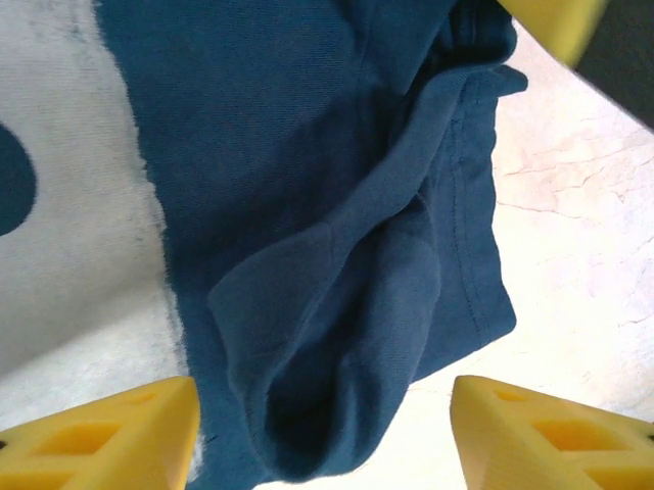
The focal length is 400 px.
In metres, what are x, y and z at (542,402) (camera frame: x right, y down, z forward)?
(0.042, 0.029, 0.075)

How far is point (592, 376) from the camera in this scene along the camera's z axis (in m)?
0.299

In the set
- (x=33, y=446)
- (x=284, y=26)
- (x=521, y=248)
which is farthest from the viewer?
(x=521, y=248)

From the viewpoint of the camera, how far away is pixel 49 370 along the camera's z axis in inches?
4.85

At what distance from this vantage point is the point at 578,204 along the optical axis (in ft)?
0.857

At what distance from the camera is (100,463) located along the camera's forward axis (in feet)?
0.190

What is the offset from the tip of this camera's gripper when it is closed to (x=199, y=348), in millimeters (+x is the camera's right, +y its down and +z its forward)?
(-43, 1, 47)

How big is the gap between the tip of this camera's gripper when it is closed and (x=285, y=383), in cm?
4.6

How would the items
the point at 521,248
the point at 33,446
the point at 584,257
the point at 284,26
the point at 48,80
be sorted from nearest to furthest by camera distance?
the point at 33,446 < the point at 48,80 < the point at 284,26 < the point at 521,248 < the point at 584,257

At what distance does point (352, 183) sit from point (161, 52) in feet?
0.250

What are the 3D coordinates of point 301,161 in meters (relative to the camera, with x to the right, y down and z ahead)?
(-0.007, -0.031, 0.147)

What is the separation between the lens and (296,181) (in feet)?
0.479

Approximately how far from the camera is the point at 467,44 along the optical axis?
0.156 m

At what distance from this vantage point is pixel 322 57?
14.5 cm

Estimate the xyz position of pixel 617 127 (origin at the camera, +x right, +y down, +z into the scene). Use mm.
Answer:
(205, -83, 274)

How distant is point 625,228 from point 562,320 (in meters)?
0.096

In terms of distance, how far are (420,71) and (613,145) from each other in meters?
0.204

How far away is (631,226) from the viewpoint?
0.986ft

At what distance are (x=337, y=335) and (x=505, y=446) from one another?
7.9 centimetres

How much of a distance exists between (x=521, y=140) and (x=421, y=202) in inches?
4.28

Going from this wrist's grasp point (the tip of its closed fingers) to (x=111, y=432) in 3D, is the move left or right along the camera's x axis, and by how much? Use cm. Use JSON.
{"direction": "left", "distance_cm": 3.8}

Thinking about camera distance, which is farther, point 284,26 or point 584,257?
point 584,257

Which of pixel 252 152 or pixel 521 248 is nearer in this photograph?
pixel 252 152

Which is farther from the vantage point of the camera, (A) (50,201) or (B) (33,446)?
(A) (50,201)

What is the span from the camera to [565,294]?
26.6 cm

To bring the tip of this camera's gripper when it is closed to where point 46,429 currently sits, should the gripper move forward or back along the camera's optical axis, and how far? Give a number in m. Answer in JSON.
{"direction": "back", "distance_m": 0.026}

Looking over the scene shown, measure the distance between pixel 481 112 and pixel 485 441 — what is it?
0.156 m
